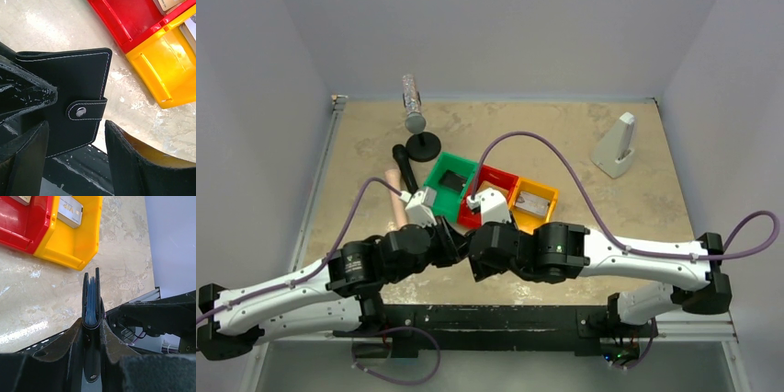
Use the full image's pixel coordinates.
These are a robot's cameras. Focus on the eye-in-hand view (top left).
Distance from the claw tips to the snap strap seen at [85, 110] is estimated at 0.02 metres.
